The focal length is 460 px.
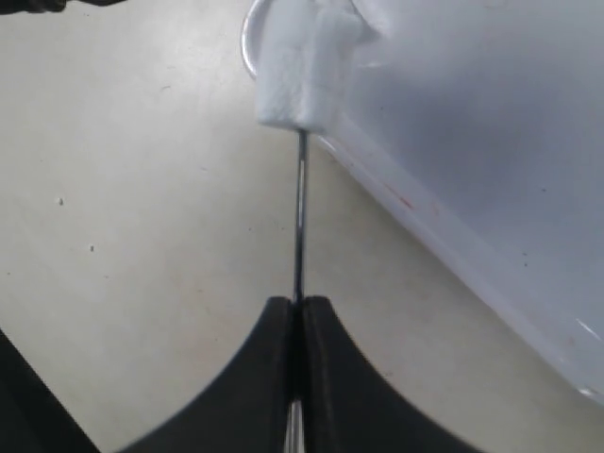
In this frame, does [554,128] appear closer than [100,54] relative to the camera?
Yes

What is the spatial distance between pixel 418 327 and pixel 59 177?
273 mm

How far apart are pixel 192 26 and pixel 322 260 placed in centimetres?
16.6

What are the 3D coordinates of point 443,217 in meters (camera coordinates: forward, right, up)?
(0.210, 0.064, -0.004)

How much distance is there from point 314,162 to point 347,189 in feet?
0.08

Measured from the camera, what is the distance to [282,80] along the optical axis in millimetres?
104

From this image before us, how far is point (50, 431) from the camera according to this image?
0.33m

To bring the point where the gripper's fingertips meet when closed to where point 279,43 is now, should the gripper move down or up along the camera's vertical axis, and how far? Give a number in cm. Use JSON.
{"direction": "up", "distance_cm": 6.9}

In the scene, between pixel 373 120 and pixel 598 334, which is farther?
pixel 373 120

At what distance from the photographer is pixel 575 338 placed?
0.18 m

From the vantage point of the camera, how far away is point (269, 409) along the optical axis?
0.07 meters

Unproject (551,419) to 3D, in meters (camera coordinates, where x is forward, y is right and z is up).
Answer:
(0.187, 0.100, -0.084)

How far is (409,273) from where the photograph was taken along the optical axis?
0.22 metres

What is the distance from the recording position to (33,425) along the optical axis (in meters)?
0.34

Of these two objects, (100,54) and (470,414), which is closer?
(470,414)

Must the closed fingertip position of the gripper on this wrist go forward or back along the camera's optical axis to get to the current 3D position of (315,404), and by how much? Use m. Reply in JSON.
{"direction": "back", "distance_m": 0.044}

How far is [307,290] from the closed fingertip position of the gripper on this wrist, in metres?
0.12

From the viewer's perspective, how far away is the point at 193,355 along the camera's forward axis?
0.899 ft

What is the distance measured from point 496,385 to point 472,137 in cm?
10.6

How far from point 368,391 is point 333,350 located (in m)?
0.01

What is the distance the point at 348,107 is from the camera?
0.23 m

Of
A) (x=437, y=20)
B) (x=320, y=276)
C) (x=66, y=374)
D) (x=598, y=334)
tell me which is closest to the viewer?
(x=598, y=334)

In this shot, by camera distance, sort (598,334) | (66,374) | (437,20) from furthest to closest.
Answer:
(66,374)
(437,20)
(598,334)

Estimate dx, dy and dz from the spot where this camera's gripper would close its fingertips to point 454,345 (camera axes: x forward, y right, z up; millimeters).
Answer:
(86, 68, -29)

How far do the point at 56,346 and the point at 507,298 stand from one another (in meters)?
0.30

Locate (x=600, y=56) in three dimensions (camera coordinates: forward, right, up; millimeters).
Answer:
(188, 120, 61)

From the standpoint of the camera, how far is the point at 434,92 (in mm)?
215
